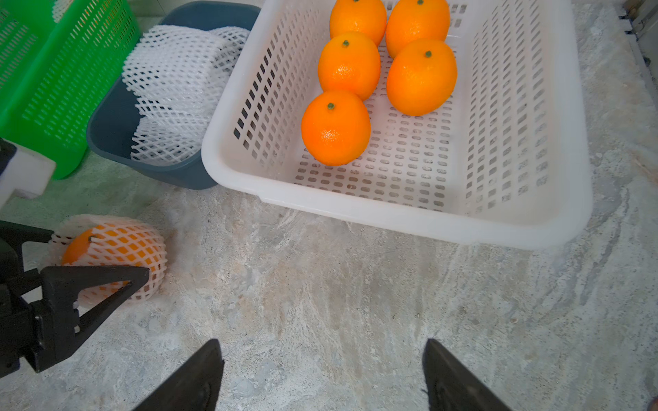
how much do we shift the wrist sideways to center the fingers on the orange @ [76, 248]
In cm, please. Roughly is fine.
left 24
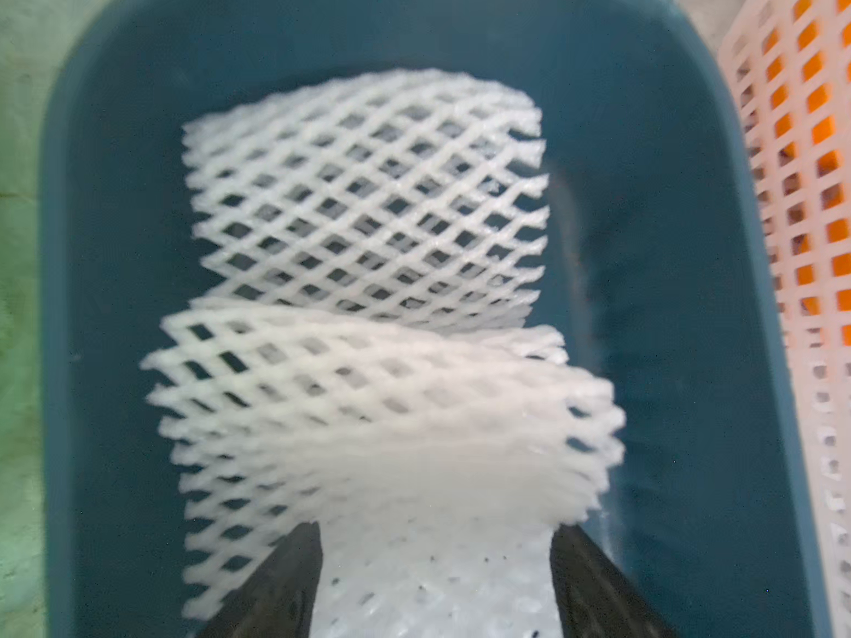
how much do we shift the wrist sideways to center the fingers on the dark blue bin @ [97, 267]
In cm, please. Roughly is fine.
left 7
